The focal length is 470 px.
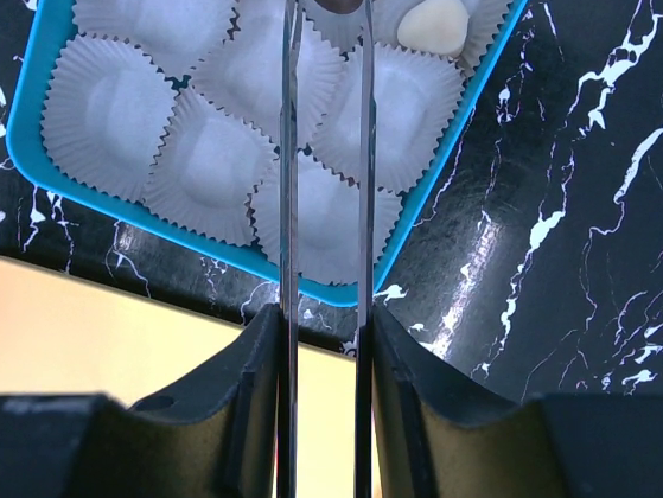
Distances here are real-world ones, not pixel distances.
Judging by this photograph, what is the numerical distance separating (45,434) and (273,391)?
0.080 m

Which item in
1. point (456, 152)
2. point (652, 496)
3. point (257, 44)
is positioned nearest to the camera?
point (652, 496)

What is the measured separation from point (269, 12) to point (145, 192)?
108 millimetres

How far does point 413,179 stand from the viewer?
0.241 meters

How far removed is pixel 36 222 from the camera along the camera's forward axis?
0.268m

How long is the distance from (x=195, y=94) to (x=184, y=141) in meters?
0.029

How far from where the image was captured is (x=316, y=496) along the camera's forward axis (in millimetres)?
331

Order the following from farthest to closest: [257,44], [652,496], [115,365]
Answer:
[115,365] > [257,44] > [652,496]

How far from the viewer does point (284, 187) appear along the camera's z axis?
0.246m

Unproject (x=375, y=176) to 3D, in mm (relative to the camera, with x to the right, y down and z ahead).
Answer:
(23, -39, 247)

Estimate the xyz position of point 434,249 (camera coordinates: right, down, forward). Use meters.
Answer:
(0.063, 0.000, 0.285)

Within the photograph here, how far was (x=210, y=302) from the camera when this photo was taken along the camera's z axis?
288 mm

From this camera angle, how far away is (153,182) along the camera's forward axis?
23.5 centimetres

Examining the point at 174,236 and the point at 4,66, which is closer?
the point at 174,236

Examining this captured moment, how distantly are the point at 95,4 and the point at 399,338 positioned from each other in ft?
0.678

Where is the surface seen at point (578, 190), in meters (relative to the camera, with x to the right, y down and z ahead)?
(0.149, -0.035, 0.279)

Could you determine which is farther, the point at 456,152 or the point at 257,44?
the point at 456,152

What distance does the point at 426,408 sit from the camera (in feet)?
0.222

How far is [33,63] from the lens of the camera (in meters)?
0.198

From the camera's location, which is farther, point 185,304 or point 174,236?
point 185,304

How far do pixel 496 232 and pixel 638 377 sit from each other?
15.5cm

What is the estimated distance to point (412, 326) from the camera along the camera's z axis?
0.299 metres

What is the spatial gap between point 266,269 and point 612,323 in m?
0.235
